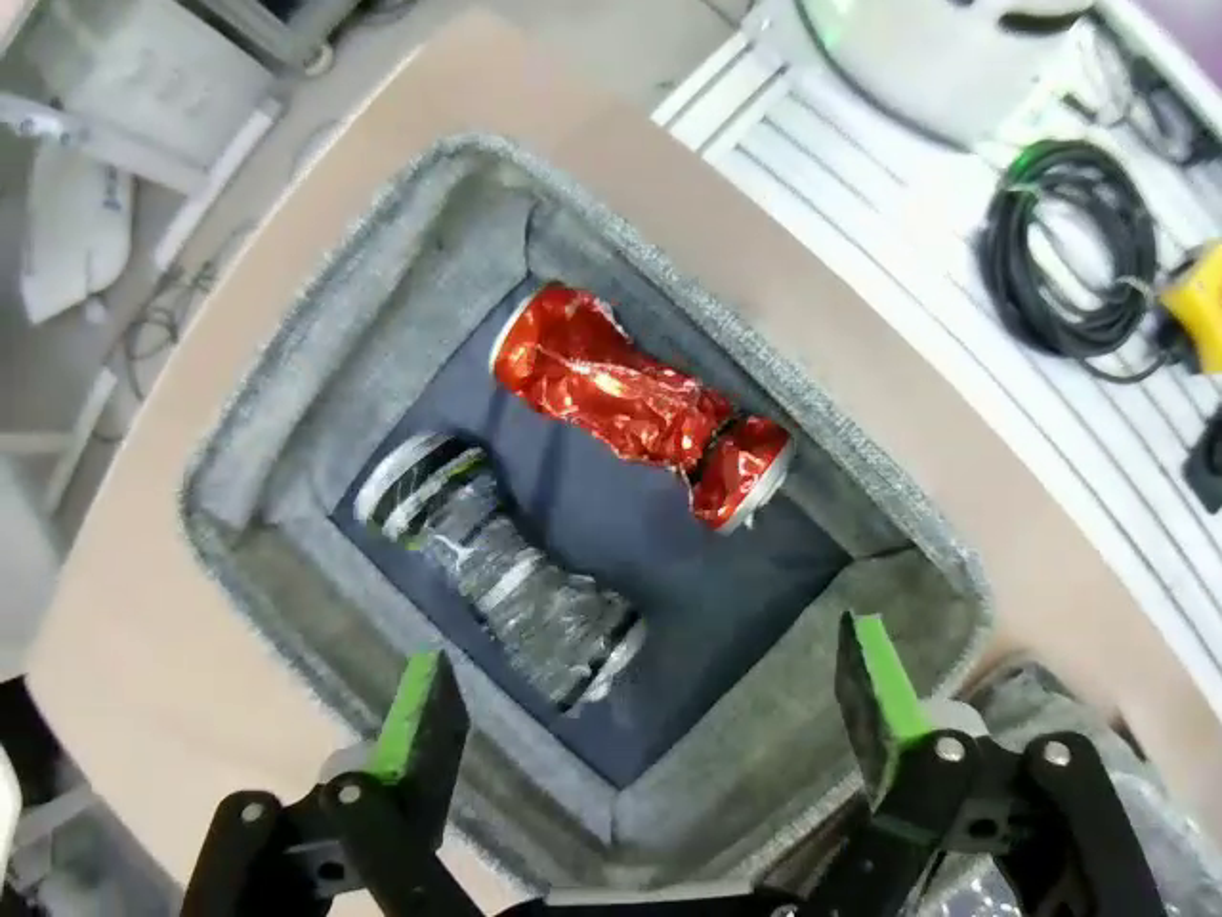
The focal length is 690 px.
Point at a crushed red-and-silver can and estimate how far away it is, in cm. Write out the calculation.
Position in the image: (562, 354)
Edges: (513, 316), (771, 497)
Size in pixels = √((771 - 513)² + (497 - 316)²) = 315 px
Real size ≈ 12.3 cm
Depth = focal length · real size / size in pixels = 690 · 12.3 / 315 = 26.9 cm
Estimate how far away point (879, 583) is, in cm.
29.3
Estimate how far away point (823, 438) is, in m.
0.238
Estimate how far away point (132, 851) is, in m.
1.229
